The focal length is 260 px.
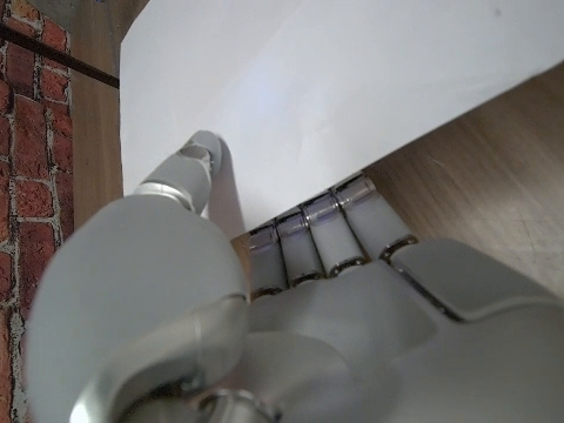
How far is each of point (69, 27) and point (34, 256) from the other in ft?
2.387

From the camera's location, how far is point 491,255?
13.5cm

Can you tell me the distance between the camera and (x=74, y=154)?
60.6 centimetres

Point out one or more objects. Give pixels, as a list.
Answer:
- white file (348, 82)

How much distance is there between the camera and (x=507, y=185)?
13.5cm

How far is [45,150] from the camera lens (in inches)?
22.82

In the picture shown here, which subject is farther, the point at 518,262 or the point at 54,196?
the point at 54,196

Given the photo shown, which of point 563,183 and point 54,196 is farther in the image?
point 54,196

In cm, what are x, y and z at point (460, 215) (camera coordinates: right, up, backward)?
(9.6, -0.2, -14.5)

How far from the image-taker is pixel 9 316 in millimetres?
402

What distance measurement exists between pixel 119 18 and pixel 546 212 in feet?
2.355

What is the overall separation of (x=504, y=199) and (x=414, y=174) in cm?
4.3

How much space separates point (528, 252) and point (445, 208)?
0.125ft

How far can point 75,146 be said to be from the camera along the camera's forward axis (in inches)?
23.98

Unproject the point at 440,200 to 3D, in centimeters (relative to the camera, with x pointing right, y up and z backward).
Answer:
(8.9, 0.6, -15.2)

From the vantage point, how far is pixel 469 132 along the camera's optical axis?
14.8 cm

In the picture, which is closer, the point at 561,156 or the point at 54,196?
the point at 561,156

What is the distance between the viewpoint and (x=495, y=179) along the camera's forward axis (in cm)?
13.9
